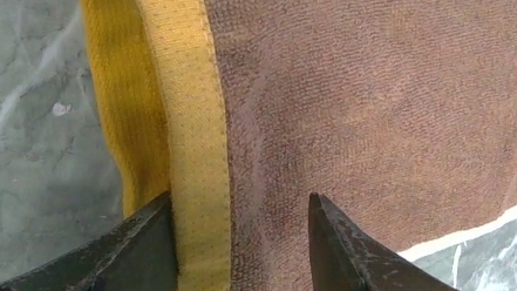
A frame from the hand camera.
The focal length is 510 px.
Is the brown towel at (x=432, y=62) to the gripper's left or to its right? right
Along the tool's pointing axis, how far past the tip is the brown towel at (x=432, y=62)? 58 millimeters
